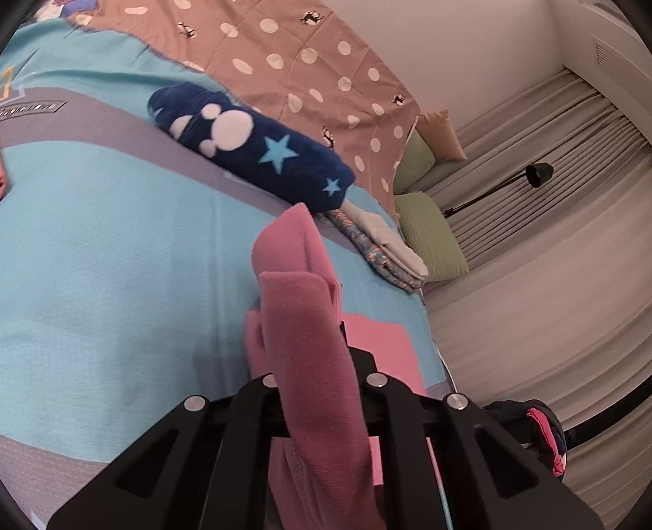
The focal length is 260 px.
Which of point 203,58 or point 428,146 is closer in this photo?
point 203,58

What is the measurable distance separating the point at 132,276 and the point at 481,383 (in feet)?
4.91

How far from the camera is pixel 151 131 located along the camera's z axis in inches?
10.41

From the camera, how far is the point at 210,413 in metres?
0.07

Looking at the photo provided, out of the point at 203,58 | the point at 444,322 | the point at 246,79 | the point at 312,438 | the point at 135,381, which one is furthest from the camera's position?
the point at 444,322

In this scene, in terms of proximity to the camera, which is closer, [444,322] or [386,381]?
[386,381]

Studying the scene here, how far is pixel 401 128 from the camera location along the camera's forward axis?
1.16 m

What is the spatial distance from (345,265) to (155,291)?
28.2 cm

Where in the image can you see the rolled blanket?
(253,146)

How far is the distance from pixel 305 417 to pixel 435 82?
5.319 ft

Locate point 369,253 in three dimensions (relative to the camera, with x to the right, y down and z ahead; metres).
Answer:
(0.077, -0.021, 0.455)

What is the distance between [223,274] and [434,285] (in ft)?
4.64

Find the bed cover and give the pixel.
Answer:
[96, 243]

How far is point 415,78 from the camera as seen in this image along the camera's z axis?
1079 mm

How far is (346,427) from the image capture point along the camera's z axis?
0.205ft

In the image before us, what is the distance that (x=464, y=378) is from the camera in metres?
1.17

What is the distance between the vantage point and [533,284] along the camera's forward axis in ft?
3.41

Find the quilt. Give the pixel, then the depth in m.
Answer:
[295, 53], 0.712 m

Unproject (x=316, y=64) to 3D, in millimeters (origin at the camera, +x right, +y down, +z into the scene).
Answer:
(-36, -769, 784)

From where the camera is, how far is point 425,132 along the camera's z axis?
127.7cm
